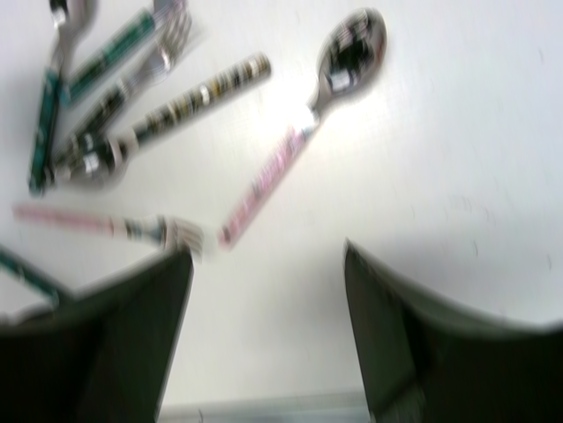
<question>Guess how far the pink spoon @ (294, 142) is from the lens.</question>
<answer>27.3 cm</answer>
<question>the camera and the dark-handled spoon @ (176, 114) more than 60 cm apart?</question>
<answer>No</answer>
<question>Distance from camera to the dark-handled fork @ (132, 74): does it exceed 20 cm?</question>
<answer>Yes</answer>
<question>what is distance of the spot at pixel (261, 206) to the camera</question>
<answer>29.5 cm</answer>
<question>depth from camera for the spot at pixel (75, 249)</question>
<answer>34.0 cm</answer>
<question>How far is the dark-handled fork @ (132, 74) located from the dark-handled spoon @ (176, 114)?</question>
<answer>5.8 cm</answer>
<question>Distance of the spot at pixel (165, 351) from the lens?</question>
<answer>11.8 cm</answer>
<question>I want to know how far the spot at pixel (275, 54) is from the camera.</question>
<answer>27.9 cm</answer>
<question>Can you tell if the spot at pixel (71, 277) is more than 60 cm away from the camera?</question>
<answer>No</answer>
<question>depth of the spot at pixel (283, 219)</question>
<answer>29.1 cm</answer>
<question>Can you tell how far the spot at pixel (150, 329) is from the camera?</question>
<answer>10.3 cm</answer>
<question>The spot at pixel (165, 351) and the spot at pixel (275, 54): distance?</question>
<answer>24.1 cm</answer>
